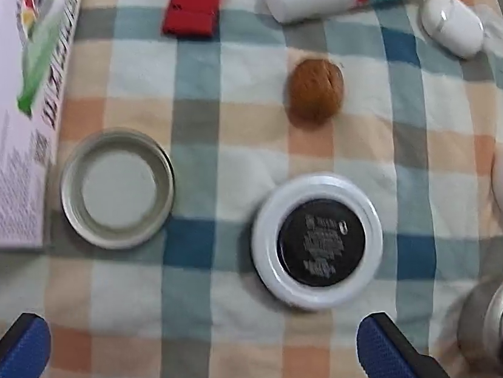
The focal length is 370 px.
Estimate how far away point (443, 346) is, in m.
0.20
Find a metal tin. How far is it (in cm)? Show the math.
Pixel: (117, 178)
Edge pixels: (117, 129), (117, 249)
Apparent span = 249 − 129 = 120 px
Real span ≈ 6.9 cm
Distance = focal length × real span / apparent span = 370 × 6.9 / 120 = 21.3 cm
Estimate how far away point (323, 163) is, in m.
0.21
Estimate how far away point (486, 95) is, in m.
0.21
